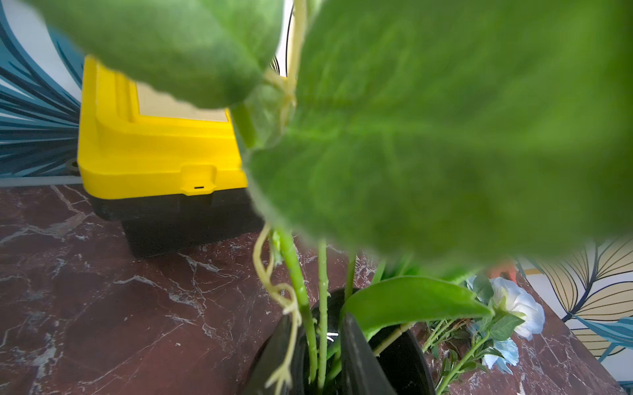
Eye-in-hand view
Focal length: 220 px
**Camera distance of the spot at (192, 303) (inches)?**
10.5 inches

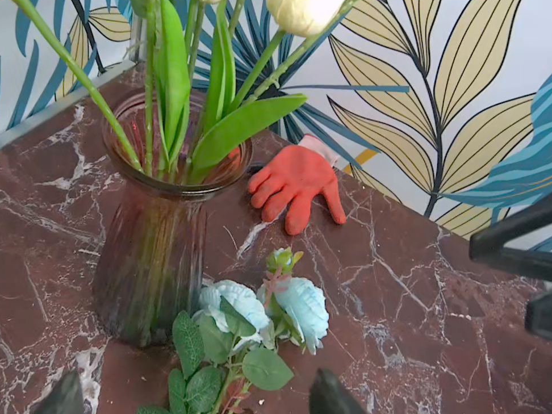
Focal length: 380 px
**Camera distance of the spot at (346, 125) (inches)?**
26.0 inches

